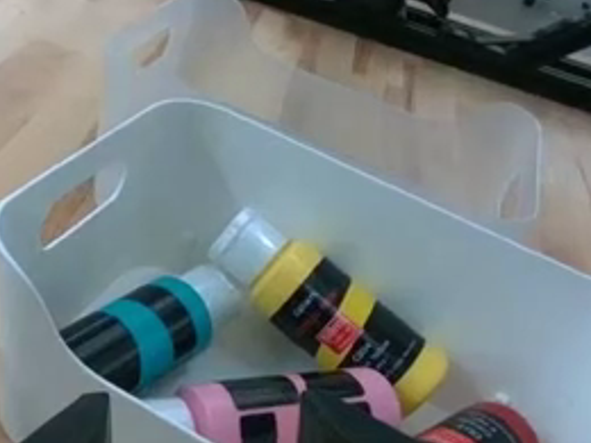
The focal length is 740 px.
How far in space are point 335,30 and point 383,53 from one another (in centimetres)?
4.8

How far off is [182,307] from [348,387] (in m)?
0.064

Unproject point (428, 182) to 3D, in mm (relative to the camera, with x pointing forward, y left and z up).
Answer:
(471, -76, 22)

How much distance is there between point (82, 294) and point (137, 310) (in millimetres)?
26

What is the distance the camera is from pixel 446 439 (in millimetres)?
251

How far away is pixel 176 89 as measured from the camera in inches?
16.33

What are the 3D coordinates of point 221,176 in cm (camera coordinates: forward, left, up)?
(30.2, 3.1, 1.8)

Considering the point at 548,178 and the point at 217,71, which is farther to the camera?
the point at 548,178

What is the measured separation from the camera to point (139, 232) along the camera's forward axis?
11.37 inches

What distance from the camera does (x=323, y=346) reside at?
283mm

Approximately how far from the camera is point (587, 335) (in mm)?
278

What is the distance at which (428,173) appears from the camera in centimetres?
46.8

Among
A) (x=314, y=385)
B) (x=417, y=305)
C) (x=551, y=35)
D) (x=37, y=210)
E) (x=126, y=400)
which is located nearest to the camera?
(x=126, y=400)

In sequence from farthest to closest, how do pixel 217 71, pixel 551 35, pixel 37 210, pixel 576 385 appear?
pixel 551 35 → pixel 217 71 → pixel 576 385 → pixel 37 210

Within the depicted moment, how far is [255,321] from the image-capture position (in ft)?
0.964

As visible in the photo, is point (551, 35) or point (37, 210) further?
point (551, 35)

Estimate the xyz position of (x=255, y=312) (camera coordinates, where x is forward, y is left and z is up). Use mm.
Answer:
(292, 16, -36)

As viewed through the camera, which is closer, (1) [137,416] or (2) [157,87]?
(1) [137,416]

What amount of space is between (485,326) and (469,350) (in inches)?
0.48

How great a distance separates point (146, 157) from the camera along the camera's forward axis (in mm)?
282

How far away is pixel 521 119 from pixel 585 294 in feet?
0.464

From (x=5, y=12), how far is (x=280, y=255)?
338 mm

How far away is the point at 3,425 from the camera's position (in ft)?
0.756
